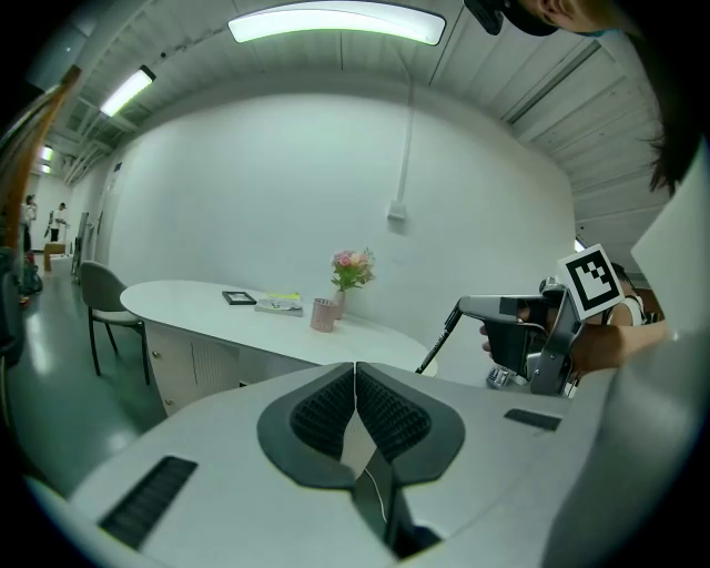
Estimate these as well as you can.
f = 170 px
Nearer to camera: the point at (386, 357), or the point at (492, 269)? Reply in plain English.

Between the point at (386, 357) and the point at (492, 269), the one closer to the camera is the point at (386, 357).

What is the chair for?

Sitting on

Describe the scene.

A fisheye view looks past a dark gripper towards a white table with rounded ends against a plain white wall. On the table are a vase of flowers, a pink container, some flat reading material and a small dark frame. A chair stands to the left, and another handheld device with a square black-and-white marker is on the right.

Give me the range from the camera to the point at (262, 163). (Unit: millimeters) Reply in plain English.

The point at (262, 163) sits 844 millimetres from the camera.

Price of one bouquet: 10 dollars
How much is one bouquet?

10 dollars

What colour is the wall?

White

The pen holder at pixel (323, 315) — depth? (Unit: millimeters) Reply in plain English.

The pen holder at pixel (323, 315) appears at a camera distance of 569 millimetres.

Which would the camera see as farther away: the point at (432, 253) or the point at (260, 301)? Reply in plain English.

When the point at (432, 253) and the point at (260, 301) are compared by camera distance, the farther is the point at (432, 253).

